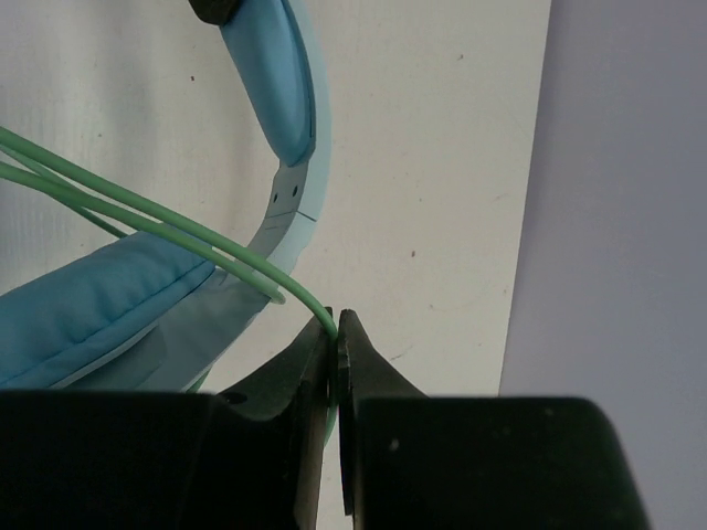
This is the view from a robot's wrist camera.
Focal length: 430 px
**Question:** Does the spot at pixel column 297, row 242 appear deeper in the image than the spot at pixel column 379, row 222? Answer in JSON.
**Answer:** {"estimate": false}

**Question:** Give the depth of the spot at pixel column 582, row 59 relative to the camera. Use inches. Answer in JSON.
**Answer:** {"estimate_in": 20.0}

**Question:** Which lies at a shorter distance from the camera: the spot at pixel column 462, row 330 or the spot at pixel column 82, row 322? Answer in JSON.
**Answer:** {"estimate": "spot at pixel column 82, row 322"}

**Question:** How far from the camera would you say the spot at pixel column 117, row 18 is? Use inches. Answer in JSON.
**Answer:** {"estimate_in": 9.5}

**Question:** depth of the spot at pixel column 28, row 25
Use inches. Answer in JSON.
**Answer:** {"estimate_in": 8.6}

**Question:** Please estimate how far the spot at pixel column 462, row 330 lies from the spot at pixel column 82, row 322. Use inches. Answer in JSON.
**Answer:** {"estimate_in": 18.4}

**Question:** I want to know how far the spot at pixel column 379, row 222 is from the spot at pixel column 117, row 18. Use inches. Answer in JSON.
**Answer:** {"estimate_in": 9.8}

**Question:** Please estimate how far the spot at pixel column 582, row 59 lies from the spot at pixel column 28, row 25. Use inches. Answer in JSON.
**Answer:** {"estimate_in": 21.3}

